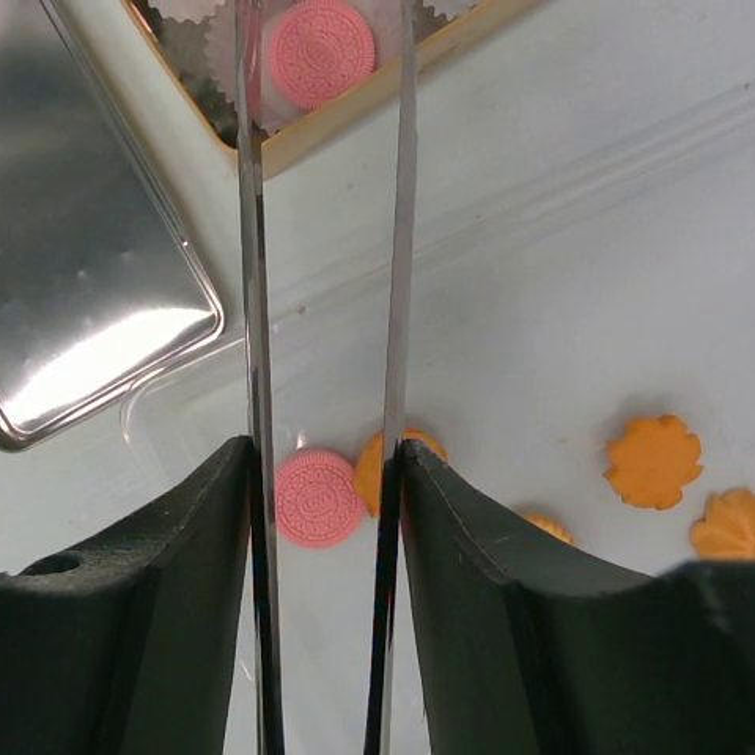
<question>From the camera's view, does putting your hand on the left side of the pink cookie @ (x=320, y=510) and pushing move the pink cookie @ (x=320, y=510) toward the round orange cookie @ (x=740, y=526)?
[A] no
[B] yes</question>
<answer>[B]</answer>
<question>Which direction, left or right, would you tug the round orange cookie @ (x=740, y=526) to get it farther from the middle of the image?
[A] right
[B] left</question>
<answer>[A]</answer>
